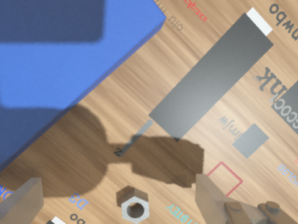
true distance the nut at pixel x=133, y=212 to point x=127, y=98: 0.071 meters
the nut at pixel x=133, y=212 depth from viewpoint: 0.113 meters
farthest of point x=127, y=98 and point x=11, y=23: point x=127, y=98
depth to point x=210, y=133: 0.112 meters
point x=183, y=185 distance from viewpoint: 0.117 meters
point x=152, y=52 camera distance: 0.101 meters
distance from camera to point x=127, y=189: 0.115 meters
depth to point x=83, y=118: 0.105 meters
